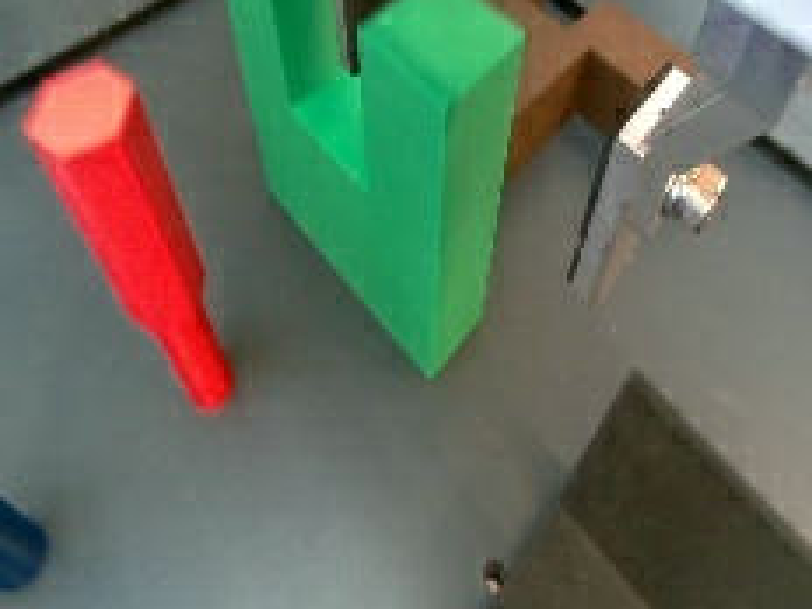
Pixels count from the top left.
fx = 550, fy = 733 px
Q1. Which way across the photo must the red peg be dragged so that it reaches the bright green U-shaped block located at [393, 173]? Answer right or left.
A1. right

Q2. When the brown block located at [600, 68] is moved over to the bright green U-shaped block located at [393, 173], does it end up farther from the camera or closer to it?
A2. closer

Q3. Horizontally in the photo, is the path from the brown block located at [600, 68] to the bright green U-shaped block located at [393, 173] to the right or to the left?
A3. left

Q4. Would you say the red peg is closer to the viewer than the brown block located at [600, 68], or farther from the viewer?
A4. closer

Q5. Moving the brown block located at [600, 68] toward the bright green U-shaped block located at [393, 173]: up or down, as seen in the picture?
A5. down

